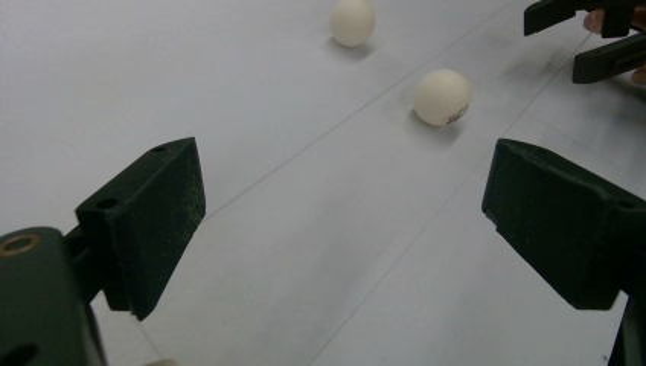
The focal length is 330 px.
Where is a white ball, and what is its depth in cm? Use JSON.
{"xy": [442, 90], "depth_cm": 22.5}
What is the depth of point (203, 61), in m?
0.26
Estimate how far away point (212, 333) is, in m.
0.15
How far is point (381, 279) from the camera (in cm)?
17.5
